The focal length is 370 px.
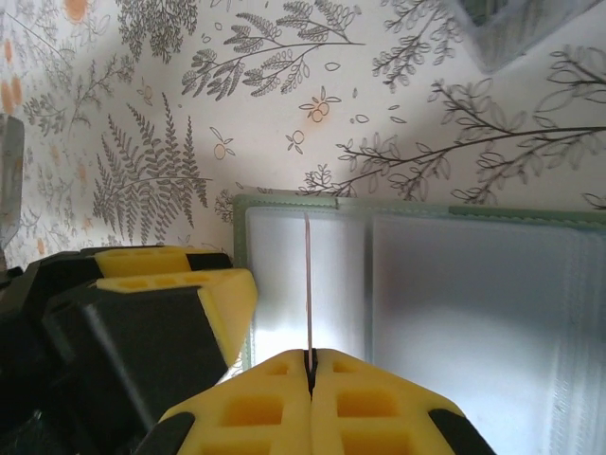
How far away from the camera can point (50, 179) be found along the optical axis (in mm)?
352

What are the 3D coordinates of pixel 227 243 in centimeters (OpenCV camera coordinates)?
(-4.1, 0.8, 19.5)

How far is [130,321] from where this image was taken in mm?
121

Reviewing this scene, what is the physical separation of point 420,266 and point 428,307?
0.048ft

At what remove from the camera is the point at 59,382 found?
0.383 ft

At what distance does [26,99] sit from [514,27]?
1.393ft

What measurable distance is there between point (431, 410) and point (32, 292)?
0.451 feet

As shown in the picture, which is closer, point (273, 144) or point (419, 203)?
point (419, 203)

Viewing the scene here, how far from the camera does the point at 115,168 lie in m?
0.263

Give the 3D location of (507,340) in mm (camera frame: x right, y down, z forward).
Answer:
(63, 36, 115)

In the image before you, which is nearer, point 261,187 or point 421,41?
point 421,41

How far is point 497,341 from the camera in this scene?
11.7 cm

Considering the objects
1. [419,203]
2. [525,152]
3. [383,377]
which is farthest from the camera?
[419,203]

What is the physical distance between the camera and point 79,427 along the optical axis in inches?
4.84

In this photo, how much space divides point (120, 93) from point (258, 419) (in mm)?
239

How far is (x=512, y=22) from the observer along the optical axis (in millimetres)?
100

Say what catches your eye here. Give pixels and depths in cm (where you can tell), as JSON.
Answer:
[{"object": "counter", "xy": [285, 95], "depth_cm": 15.5}, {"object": "red card", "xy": [308, 275]}, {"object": "open holder", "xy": [473, 285], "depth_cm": 11.9}]

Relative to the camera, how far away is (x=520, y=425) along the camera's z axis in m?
0.116
